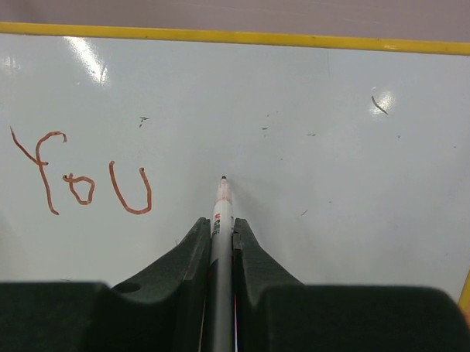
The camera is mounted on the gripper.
Q1. Closer to the TCP: the writing at (72, 179) or the marker at (214, 346)? Answer in a sentence.
A1. Of the writing at (72, 179) and the marker at (214, 346), the one closer to the gripper's fingertips is the marker.

Q2. How far does the whiteboard at (357, 139) sit to either side of the jaws? Answer in a sentence.
A2. I need to move sideways to line up with the whiteboard at (357, 139), and the move is 7.3 cm right.

Q3. how far do I still have to push forward to be even with the whiteboard at (357, 139)
Answer in a sentence.
A3. Ignoring sideways offset, the whiteboard at (357, 139) is ahead of the fingertips along the tool axis by 5.8 cm.

